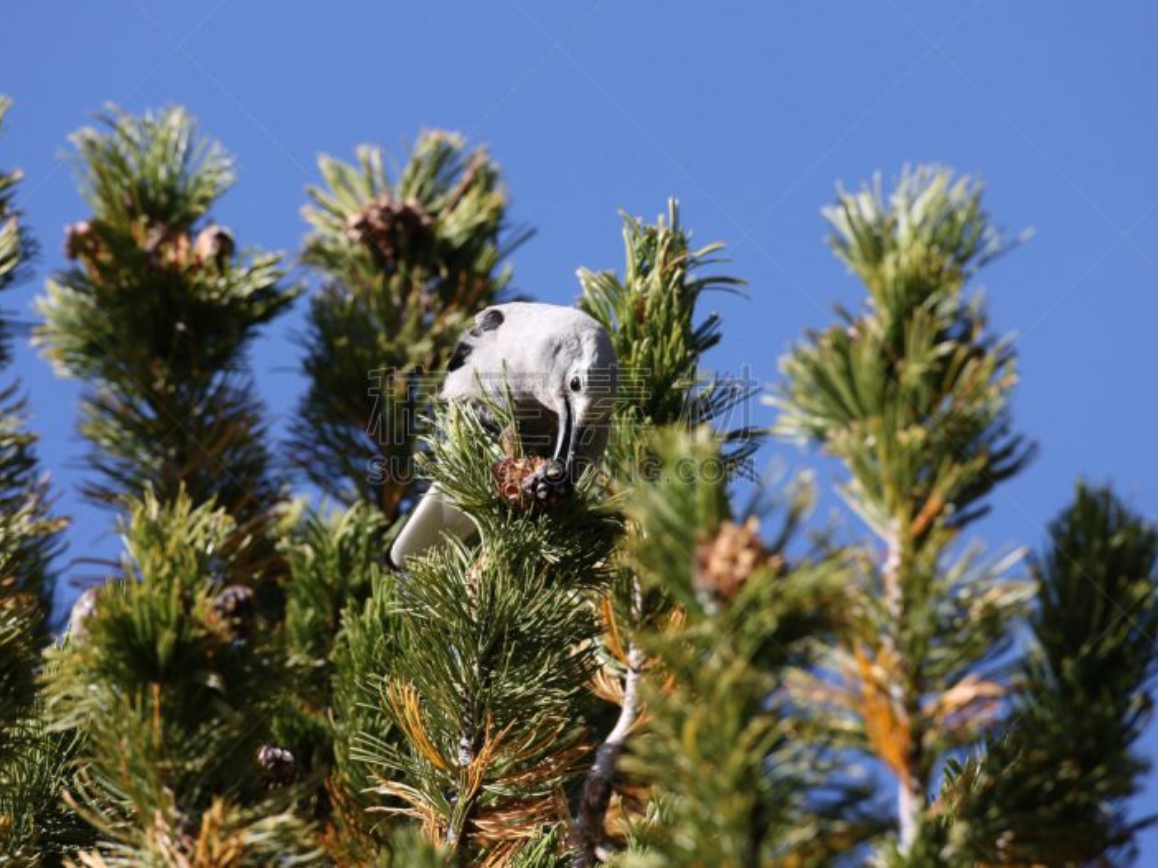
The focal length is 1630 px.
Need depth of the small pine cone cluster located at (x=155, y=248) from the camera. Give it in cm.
153 cm
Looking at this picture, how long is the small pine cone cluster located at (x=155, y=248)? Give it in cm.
16 cm
